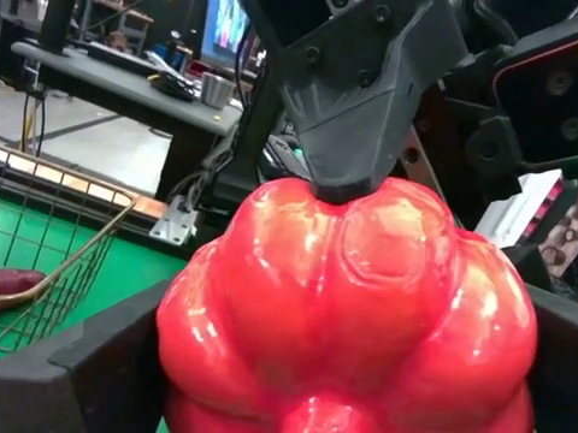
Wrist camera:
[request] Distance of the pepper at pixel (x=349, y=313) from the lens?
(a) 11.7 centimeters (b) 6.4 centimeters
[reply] (b)
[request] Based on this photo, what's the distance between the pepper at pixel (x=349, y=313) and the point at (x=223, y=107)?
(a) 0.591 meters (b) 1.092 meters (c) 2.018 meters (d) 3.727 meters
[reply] (b)
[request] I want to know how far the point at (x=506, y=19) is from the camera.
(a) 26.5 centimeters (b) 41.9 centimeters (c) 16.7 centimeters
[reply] (c)
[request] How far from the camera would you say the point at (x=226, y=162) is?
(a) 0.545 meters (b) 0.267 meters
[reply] (a)
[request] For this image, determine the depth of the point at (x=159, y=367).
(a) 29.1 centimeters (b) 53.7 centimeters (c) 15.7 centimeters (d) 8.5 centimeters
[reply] (d)
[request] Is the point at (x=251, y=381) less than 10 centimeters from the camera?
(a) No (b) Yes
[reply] (b)
